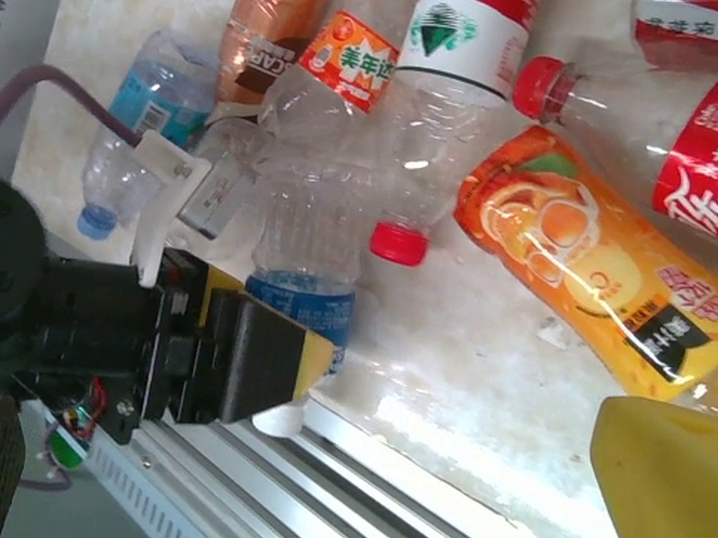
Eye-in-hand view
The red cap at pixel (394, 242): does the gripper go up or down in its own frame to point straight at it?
down
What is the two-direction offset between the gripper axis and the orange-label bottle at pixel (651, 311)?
right: 13.4 cm / down: 6.1 cm
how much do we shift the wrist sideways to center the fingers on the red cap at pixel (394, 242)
right: 5.0 cm
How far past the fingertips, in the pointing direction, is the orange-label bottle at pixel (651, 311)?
roughly 11.4 cm
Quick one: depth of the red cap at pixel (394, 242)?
roughly 32.0 cm
